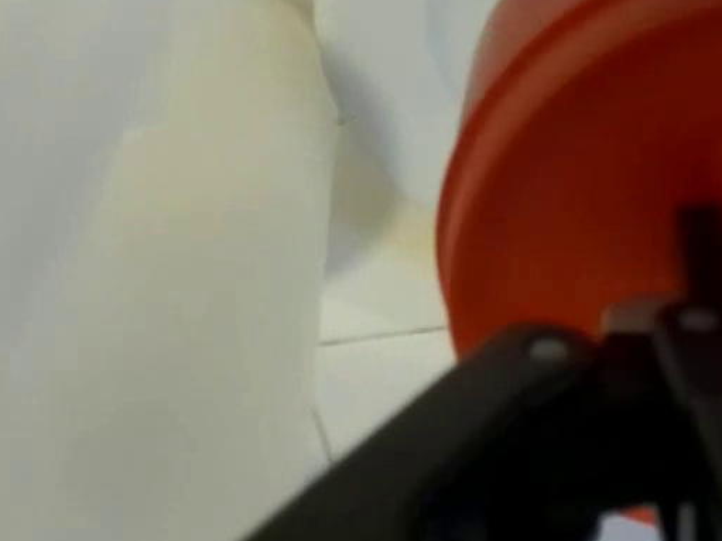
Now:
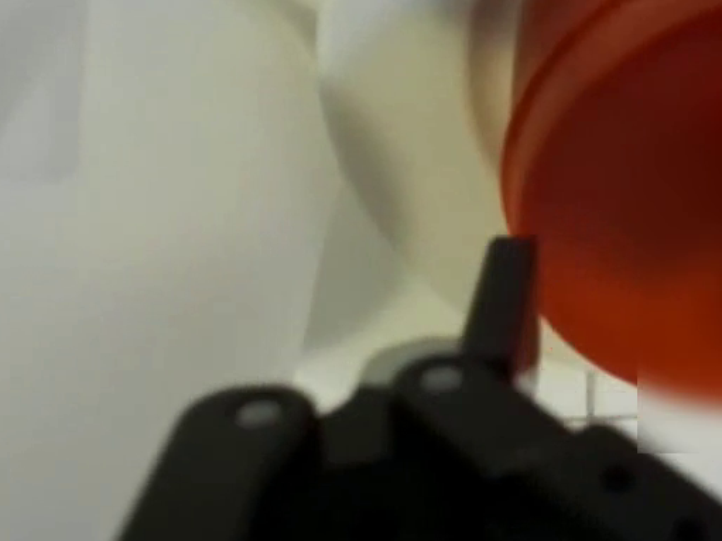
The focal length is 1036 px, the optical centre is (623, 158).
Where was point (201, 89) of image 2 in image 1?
[238, 57]
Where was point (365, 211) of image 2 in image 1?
[361, 151]
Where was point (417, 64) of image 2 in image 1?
[392, 28]
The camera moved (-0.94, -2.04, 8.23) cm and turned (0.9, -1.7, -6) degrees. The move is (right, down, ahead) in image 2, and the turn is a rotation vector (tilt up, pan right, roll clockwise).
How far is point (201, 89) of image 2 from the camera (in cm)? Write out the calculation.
Same point in image 1: (238, 57)
Lens distortion: small
Without the rotation = (238, 57) rotated by (-0.9, 1.7, 6) degrees = (285, 37)
Parallax in x = 285 - 201 = 84 px
Pixels from centre = 285 - 623 = -338 px
Depth = (focal length * move right - pixels from centre * move ahead) / parallax = (1036 * (-0.94) - (-338) * 8.23) / 84 = (-973.84 - (-2781.74)) / 84 = 1807.9 / 84 = 21.5 cm
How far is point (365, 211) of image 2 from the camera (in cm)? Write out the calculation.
Same point in image 1: (361, 151)
Lens distortion: small
Without the rotation = (361, 151) rotated by (-0.9, 1.7, 6) degrees = (395, 142)
Parallax in y = 142 - 211 = -69 px
Pixels from centre = 142 - 158 = -16 px
Depth = (focal length * move down - pixels from centre * move ahead) / parallax = (1036 * (-2.04) - (-16) * 8.23) / (-69) = (-2113.44 - (-131.68)) / (-69) = -1981.76 / (-69) = 28.7 cm
